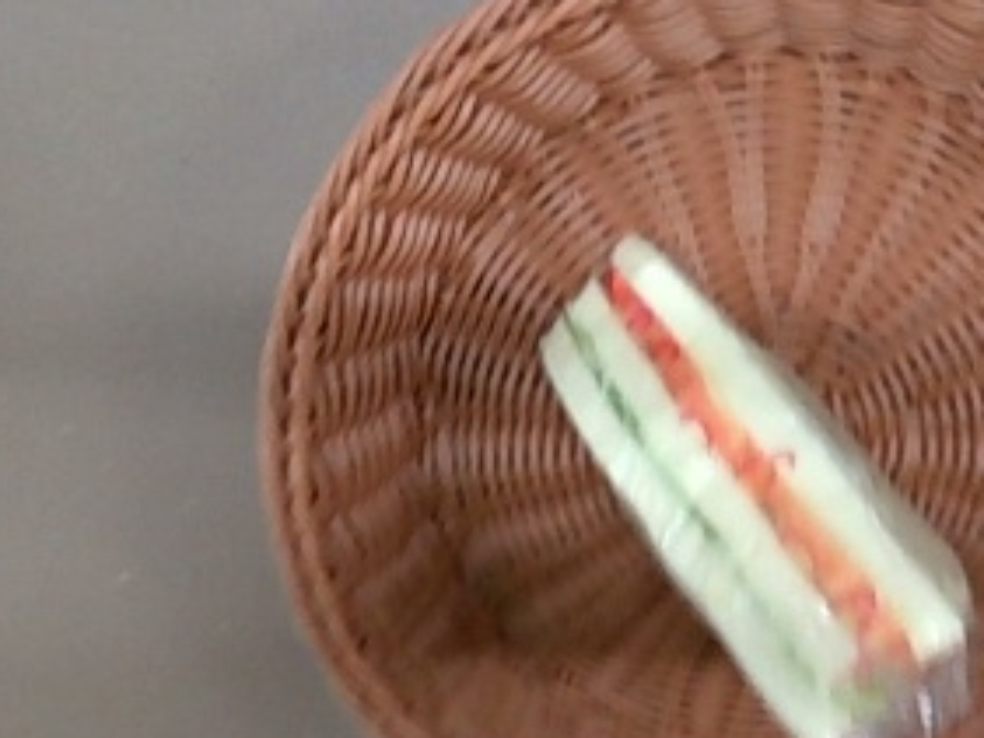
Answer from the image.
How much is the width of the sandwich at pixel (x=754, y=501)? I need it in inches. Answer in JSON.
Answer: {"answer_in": 2.2}
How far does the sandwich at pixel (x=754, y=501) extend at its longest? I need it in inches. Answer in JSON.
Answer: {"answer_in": 6.0}
